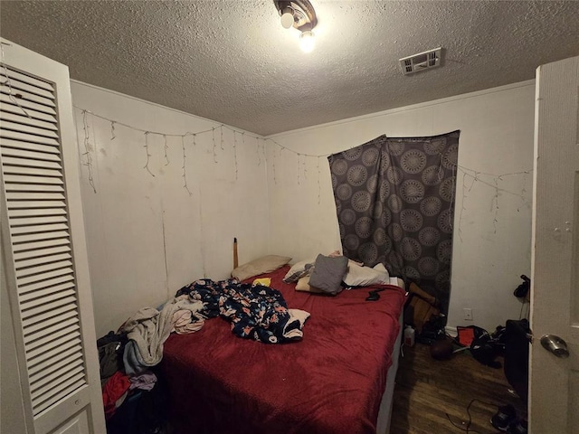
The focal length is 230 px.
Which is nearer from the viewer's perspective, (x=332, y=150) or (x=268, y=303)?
(x=268, y=303)

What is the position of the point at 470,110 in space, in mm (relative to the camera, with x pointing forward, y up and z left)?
(2236, 1023, -1745)

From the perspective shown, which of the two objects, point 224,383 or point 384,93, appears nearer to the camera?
point 224,383

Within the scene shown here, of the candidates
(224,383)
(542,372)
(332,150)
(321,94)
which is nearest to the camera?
(542,372)

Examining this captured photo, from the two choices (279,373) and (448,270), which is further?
(448,270)

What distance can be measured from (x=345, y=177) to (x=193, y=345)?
231cm

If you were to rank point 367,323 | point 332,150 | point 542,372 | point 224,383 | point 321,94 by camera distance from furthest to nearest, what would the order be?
1. point 332,150
2. point 321,94
3. point 367,323
4. point 224,383
5. point 542,372

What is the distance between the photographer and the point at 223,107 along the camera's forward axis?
2305 mm

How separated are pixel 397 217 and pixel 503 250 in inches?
38.1

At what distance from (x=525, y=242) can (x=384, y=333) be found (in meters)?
1.70

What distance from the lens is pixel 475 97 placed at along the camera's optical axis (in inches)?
86.8

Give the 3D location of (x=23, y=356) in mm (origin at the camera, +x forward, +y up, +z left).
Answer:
(762, -458, 874)

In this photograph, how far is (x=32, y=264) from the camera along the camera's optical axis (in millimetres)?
792

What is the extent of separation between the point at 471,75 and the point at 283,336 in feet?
8.06

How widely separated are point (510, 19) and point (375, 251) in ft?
6.90

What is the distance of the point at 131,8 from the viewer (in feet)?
3.58

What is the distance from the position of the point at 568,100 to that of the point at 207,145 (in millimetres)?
2675

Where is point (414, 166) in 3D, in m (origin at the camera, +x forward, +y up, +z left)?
(2.48, 0.54, -1.34)

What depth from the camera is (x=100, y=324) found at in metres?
1.81

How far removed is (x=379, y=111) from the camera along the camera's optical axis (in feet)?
8.61

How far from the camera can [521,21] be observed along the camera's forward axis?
1.24m

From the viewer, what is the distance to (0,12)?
3.50ft

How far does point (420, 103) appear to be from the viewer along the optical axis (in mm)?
2420
